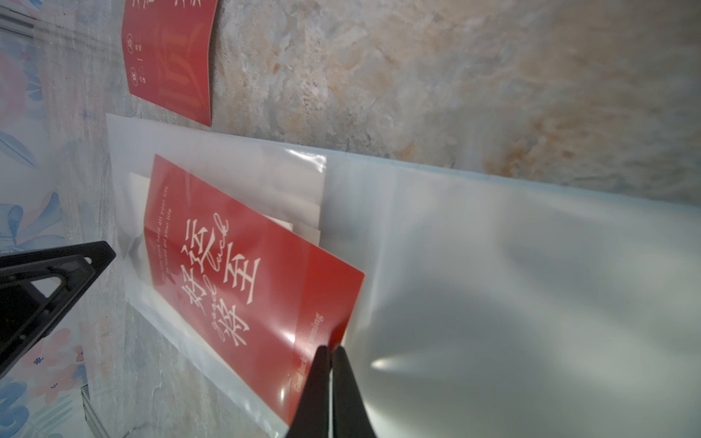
Input: sideways offset the red card at pixel x=259, y=289 vs gripper
(Unit: inches) Number only. Positive means left.
Output: 1.5
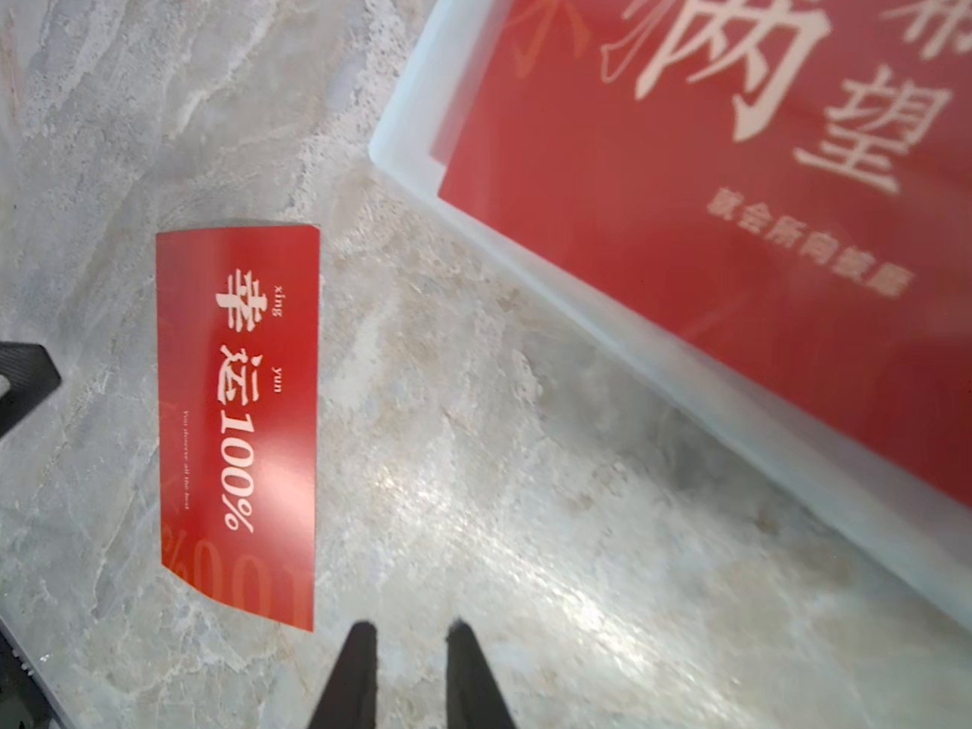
Input: sideways offset the red card at pixel x=238, y=279 vs gripper
(Unit: inches) Number only. Positive means left.
Output: 2.9
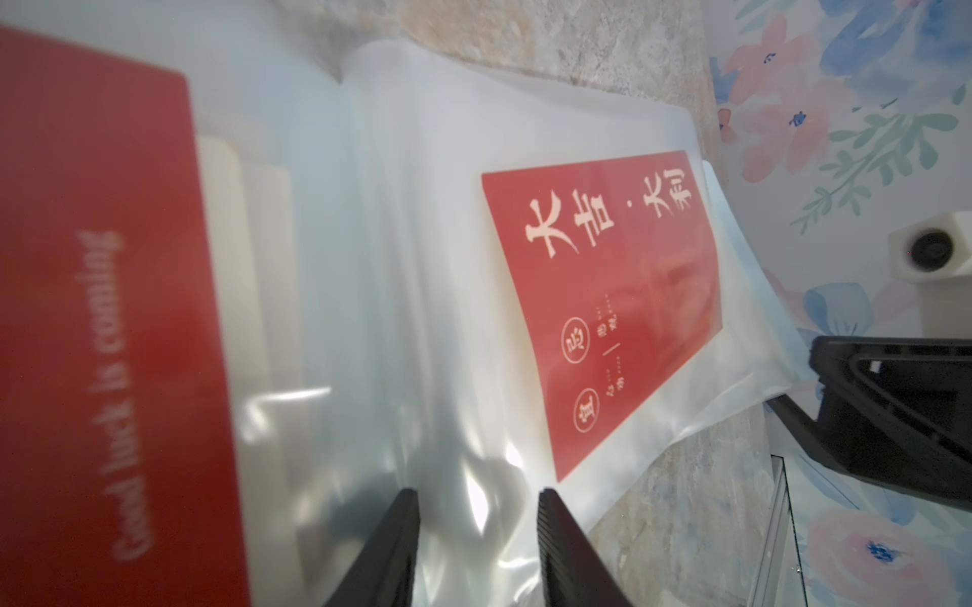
Input: sideways offset the red card at pixel x=605, y=232 vs gripper
(Unit: inches) Number only. Positive means left.
Output: -2.0
